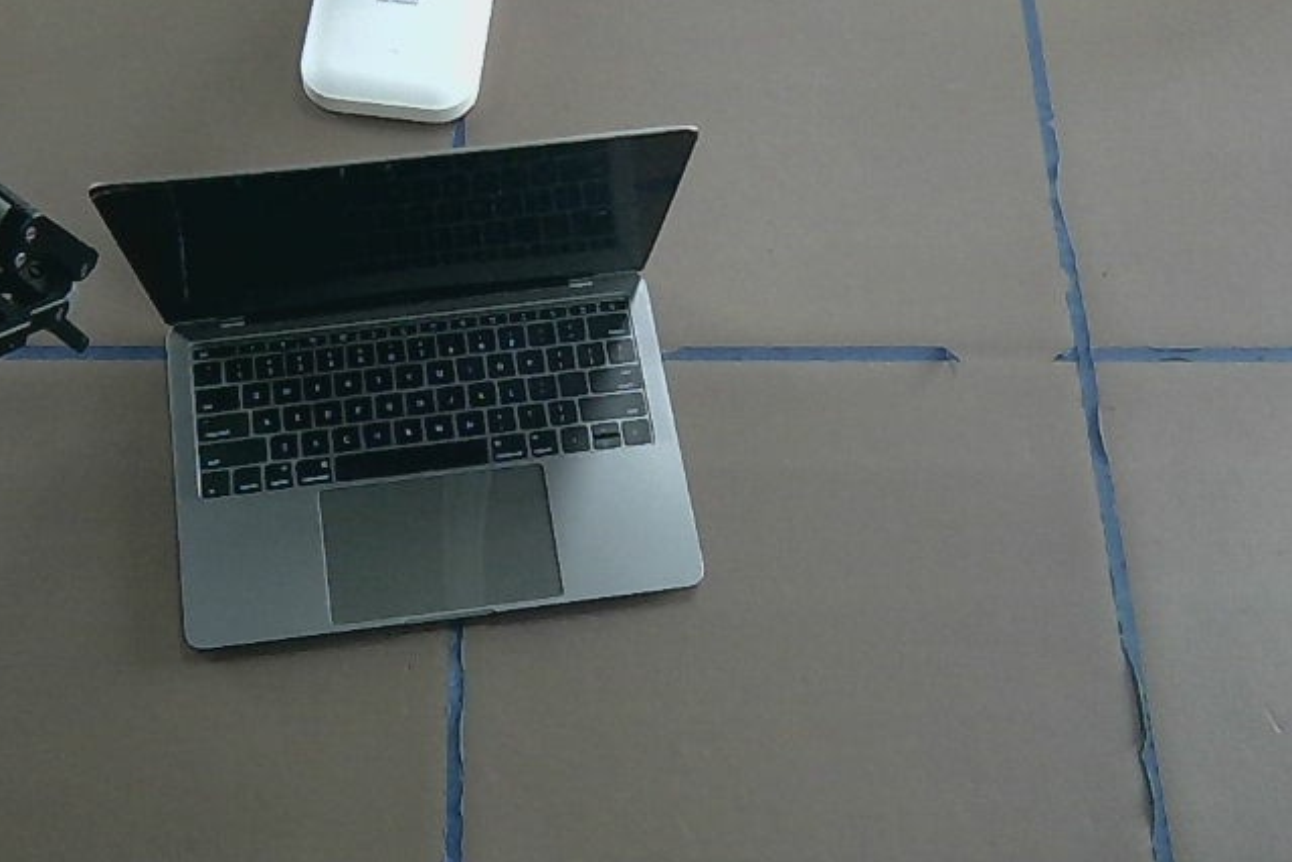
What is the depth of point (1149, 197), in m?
0.940
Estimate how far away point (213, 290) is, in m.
0.893
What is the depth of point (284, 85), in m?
0.971
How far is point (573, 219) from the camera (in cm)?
90.1
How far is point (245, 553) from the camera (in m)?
0.839
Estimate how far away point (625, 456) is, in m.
0.860
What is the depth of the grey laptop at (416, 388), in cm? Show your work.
Edges: (393, 155), (440, 621)
Physical size ≈ 30.5 cm
Apparent size = √((440 - 393)² + (621 - 155)²) = 468 px
Focal length ≈ 1410 px
Depth = focal length · physical size / apparent size = 1410 · 30.5 / 468 = 91.9 cm
